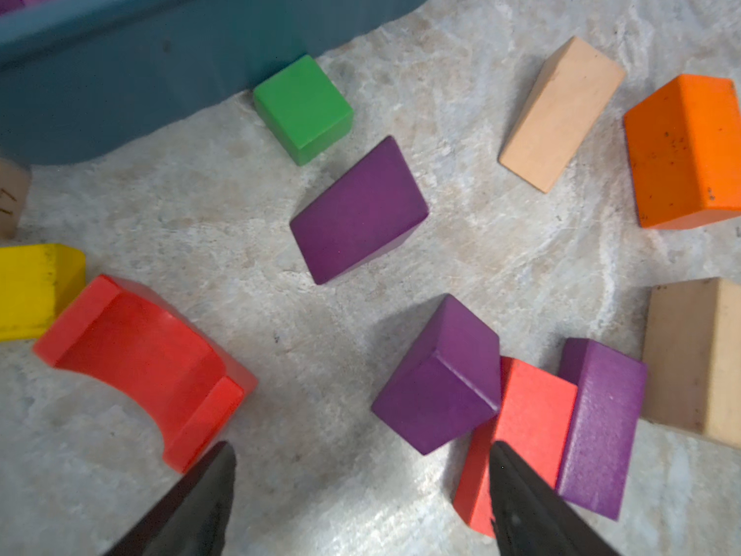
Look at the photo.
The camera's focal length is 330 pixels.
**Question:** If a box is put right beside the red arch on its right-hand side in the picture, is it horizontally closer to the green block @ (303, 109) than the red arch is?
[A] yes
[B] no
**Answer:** [A]

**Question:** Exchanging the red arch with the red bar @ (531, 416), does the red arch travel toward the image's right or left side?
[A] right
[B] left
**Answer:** [A]

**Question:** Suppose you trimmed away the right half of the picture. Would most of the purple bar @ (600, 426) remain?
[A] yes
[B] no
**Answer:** [B]

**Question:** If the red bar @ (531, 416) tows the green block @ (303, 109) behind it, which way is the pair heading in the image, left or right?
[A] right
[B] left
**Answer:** [A]

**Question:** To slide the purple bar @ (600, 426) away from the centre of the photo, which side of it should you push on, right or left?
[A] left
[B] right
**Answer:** [A]

